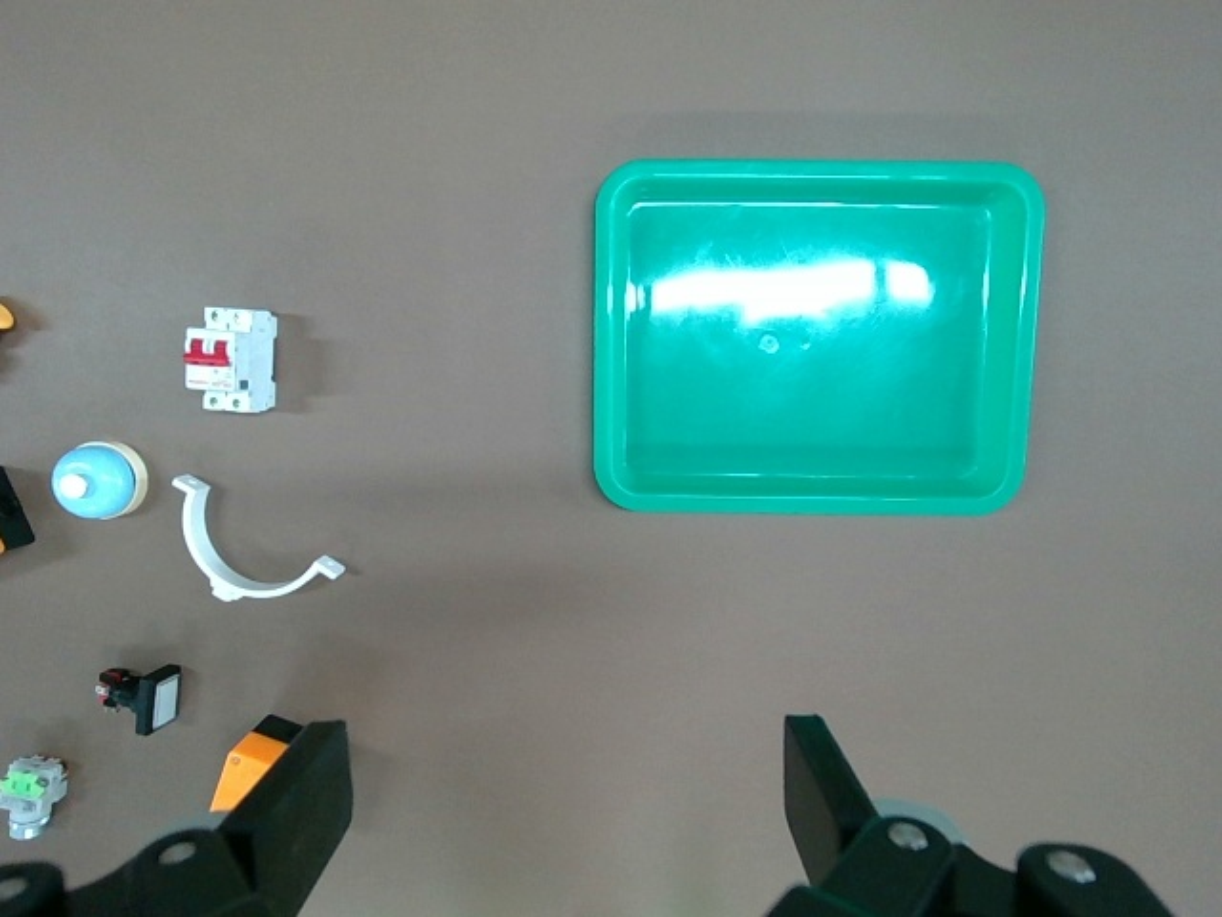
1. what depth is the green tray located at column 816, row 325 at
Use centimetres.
58.0
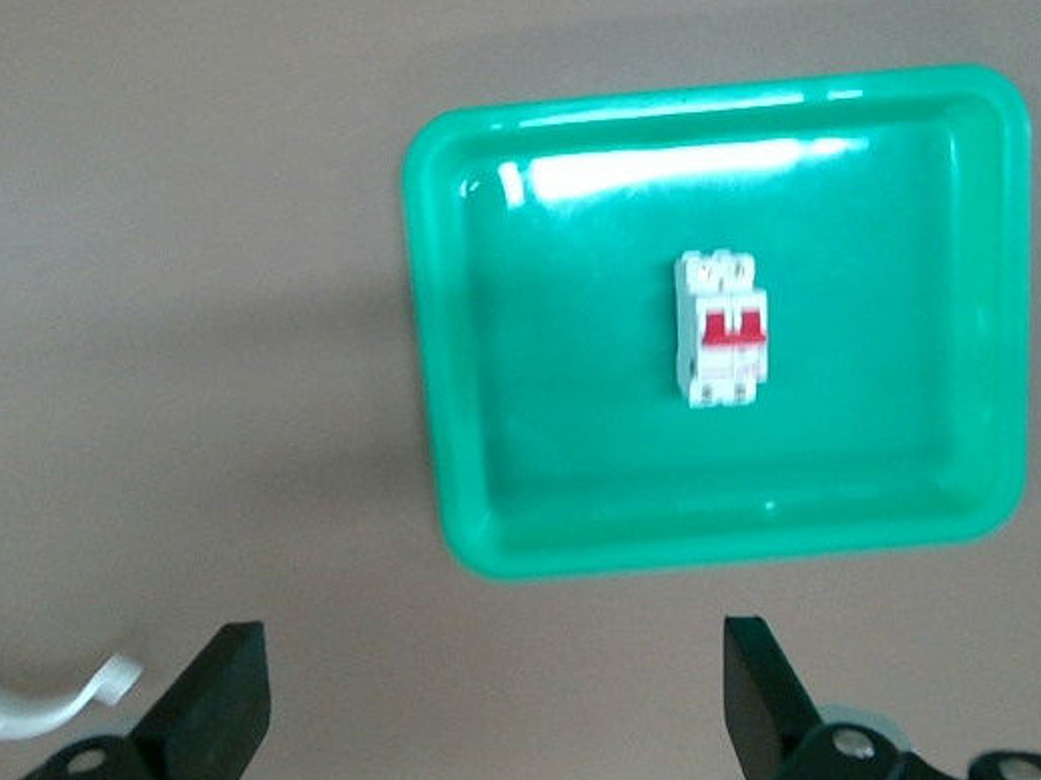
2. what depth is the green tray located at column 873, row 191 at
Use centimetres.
43.6
